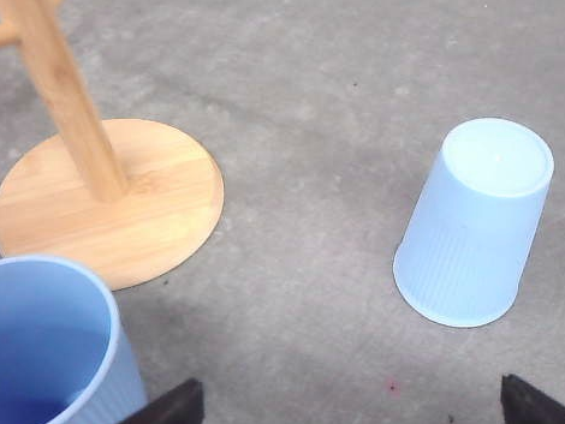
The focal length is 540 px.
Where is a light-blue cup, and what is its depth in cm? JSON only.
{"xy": [464, 249], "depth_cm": 29.0}
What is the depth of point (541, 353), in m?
0.33
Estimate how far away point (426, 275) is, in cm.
32.2
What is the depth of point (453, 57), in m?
0.50
